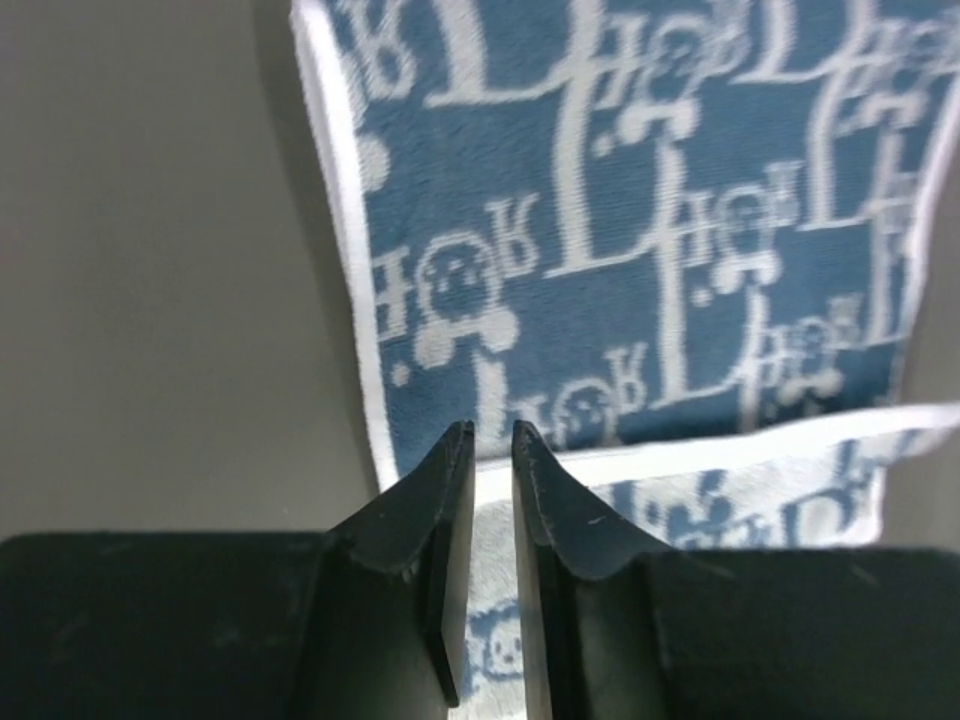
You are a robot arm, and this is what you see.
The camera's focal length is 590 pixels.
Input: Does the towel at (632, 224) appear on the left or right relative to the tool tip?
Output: right
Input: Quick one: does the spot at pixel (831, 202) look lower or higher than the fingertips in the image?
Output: higher
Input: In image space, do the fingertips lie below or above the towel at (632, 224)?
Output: below
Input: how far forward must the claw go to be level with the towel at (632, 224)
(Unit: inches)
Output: 3.3 in
